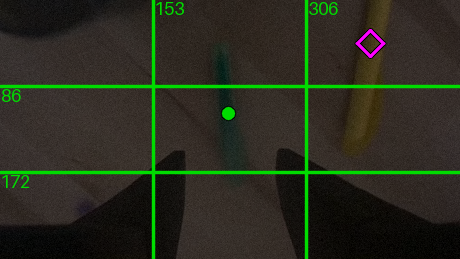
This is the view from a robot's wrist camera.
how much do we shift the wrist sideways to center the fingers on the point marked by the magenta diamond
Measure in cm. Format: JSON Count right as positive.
{"right_cm": 8.3}
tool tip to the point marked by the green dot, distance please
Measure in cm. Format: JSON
{"answer_cm": 8.0}
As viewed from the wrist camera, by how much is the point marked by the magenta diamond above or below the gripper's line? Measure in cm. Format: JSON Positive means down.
{"down_cm": -3.2}
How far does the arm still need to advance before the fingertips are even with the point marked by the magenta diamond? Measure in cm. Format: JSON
{"answer_cm": 7.5}
